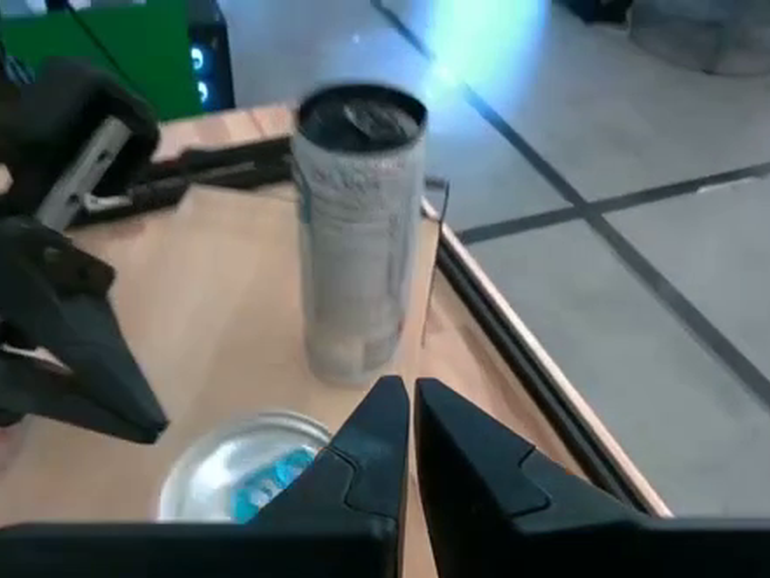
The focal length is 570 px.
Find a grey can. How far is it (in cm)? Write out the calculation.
Position in the image: (362, 229)
Edges: (301, 231), (417, 237)
Size in pixels = √((417 - 301)² + (237 - 231)²) = 116 px
Physical size ≈ 5.2 cm
Distance from the camera = focal length · physical size / size in pixels = 570 · 5.2 / 116 = 25.6 cm
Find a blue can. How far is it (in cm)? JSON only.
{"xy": [233, 461], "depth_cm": 14.9}
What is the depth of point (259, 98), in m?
2.596
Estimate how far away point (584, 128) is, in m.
2.489
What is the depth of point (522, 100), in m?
2.650
